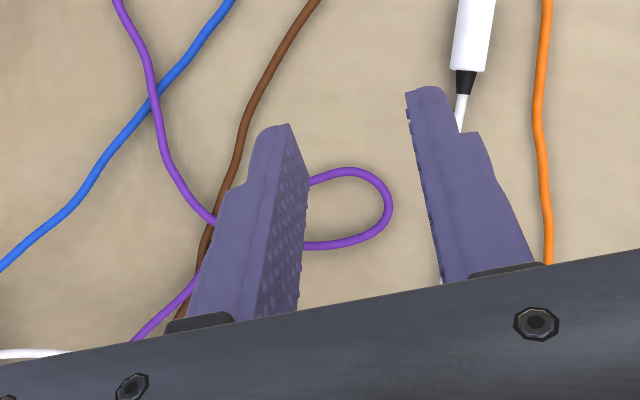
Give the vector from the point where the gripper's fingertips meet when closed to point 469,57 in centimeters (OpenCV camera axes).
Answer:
(5.3, -4.1, 6.6)

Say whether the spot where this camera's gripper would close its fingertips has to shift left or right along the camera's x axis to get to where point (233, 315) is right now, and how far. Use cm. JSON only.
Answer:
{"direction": "left", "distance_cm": 2.5}

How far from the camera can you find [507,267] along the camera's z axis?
7.9cm

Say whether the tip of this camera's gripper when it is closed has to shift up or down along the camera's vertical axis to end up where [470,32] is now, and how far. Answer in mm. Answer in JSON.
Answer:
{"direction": "up", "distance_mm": 51}

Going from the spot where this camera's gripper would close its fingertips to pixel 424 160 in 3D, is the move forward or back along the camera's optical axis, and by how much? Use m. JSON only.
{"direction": "back", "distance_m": 0.039}

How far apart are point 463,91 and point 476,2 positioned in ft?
0.118

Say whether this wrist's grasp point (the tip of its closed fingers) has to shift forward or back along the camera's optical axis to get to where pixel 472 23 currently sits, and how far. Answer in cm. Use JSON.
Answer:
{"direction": "forward", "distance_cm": 6.3}

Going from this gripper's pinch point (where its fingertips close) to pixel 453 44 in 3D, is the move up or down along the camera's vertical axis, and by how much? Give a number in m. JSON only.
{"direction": "up", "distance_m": 0.048}

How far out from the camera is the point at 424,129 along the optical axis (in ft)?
0.403

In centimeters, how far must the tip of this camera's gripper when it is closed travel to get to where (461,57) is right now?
9.3

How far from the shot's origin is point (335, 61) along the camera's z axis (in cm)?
24.1

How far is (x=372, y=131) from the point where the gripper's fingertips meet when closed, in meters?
0.096

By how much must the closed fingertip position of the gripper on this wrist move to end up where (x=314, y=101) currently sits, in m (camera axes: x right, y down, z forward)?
(-0.013, -0.028, 0.095)

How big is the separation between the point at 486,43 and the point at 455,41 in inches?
0.50

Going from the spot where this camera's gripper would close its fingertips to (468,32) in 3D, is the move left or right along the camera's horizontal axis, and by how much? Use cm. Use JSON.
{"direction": "right", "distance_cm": 5.2}

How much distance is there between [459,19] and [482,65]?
0.022 metres

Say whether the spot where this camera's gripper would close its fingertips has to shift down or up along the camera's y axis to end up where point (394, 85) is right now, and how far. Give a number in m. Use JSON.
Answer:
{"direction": "up", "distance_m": 0.034}

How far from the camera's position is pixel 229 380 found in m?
0.064

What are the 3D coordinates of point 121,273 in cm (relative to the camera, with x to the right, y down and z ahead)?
(-10.8, 4.0, 28.3)

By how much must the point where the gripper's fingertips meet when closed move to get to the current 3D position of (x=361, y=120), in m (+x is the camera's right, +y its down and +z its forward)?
(0.010, -0.019, 0.093)
